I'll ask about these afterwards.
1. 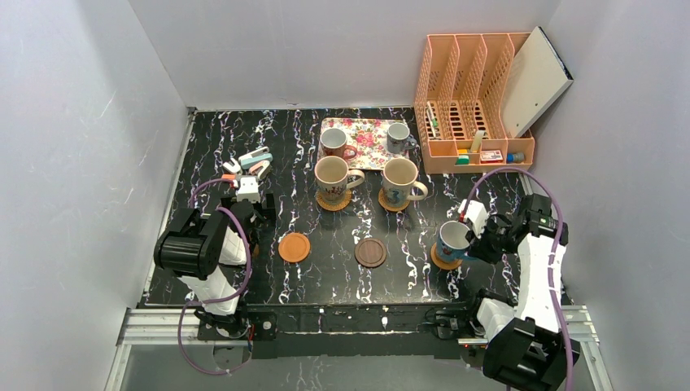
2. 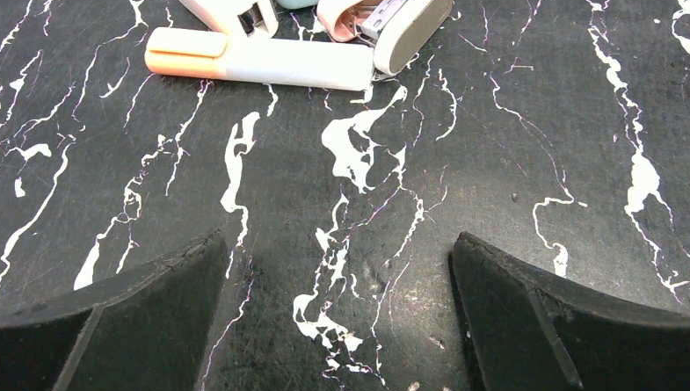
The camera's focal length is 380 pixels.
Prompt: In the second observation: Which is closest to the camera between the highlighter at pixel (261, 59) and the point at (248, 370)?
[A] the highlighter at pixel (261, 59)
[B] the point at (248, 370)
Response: B

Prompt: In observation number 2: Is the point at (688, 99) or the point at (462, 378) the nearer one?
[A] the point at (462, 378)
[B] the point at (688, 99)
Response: A

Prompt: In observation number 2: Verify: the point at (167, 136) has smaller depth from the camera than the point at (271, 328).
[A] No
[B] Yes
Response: A

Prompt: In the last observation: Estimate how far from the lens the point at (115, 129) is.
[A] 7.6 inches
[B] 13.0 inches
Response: A

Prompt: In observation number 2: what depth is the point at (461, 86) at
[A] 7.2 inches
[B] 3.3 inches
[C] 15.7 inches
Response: A

